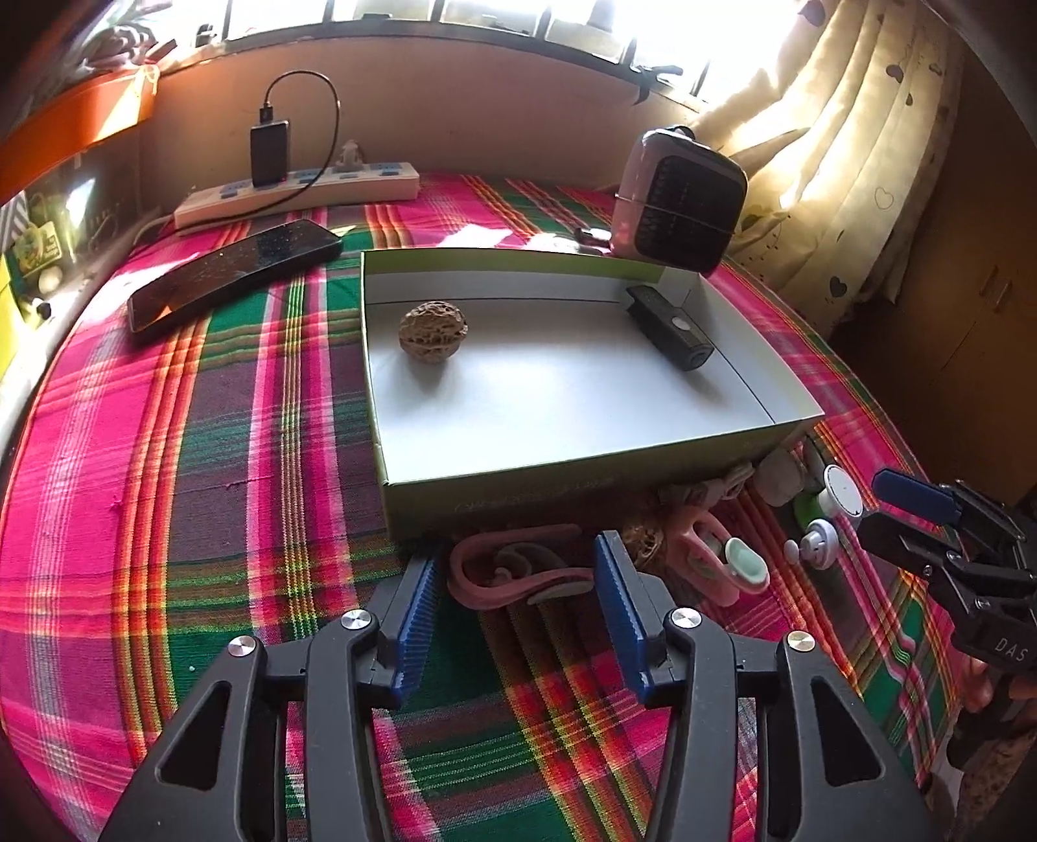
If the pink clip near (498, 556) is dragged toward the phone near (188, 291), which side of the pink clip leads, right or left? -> left
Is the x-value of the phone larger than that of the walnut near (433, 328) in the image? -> no
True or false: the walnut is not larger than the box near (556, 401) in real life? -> true
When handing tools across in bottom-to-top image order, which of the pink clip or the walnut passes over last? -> the walnut
